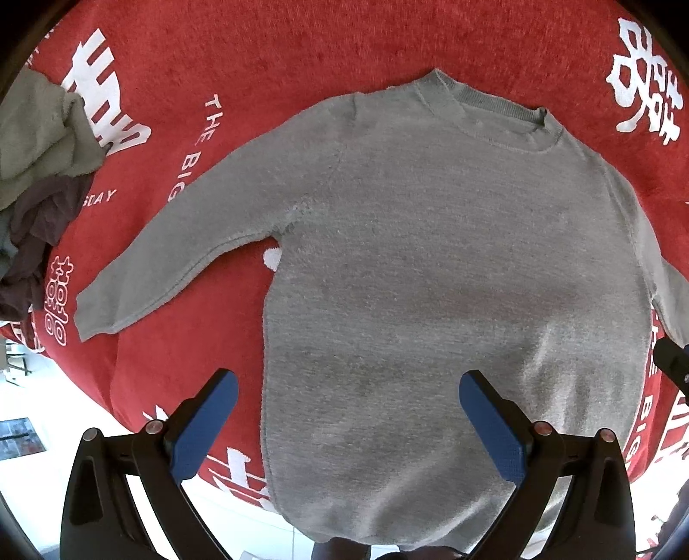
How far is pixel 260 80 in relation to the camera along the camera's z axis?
25.3 cm

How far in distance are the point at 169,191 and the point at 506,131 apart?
1.517ft

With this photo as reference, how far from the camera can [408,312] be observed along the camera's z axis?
0.587 ft

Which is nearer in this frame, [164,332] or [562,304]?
[562,304]

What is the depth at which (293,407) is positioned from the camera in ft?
0.60

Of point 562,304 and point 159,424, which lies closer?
point 159,424

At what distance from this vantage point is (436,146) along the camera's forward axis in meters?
0.22

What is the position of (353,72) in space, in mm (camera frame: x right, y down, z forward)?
(9, -258, 232)

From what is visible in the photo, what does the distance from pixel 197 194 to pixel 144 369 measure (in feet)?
0.80

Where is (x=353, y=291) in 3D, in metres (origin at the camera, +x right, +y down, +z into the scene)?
(0.006, -0.001, 0.185)

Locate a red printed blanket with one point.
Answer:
[302,52]

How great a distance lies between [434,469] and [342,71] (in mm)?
412

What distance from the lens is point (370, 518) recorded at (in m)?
0.17

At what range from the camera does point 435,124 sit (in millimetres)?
223

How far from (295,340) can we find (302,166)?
162 mm

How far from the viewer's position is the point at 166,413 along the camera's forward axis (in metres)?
0.26

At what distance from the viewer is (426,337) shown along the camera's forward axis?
175 mm

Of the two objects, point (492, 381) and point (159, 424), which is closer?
point (159, 424)
